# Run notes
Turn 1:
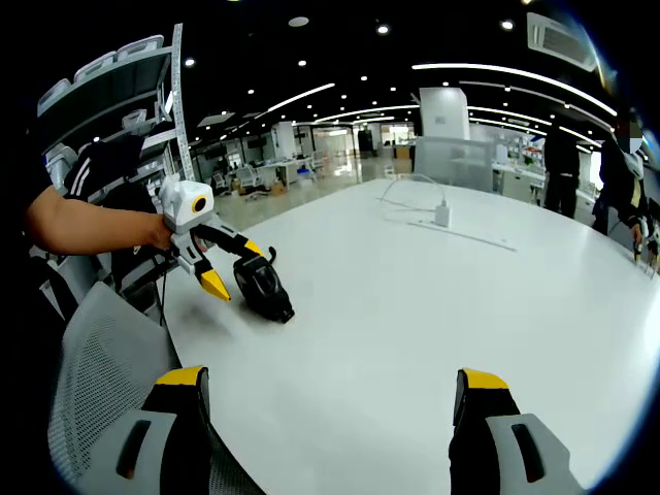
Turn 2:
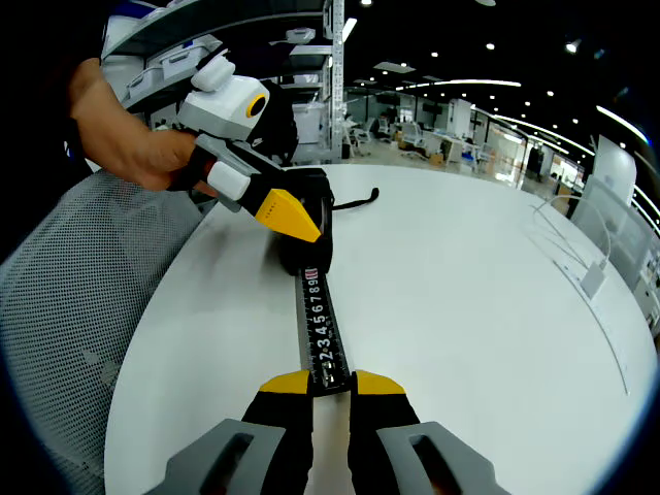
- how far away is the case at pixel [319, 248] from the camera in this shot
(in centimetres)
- 18.9 cm
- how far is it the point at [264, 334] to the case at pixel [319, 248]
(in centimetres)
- 8.6 cm
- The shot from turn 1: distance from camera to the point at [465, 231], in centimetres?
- 47.2 cm
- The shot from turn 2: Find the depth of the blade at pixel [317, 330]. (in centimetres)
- 13.9 cm
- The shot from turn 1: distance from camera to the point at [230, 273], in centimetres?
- 43.8 cm
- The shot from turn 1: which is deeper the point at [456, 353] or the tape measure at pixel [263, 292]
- the tape measure at pixel [263, 292]
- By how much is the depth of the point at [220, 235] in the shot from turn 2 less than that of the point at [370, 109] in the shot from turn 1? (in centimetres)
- 418.4 cm
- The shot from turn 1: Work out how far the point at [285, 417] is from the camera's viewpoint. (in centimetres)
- 17.7 cm
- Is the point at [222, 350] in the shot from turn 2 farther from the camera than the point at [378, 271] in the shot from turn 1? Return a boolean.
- false
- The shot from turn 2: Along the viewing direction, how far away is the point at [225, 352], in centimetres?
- 13.7 cm
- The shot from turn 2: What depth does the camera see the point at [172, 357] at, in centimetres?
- 12.5 cm
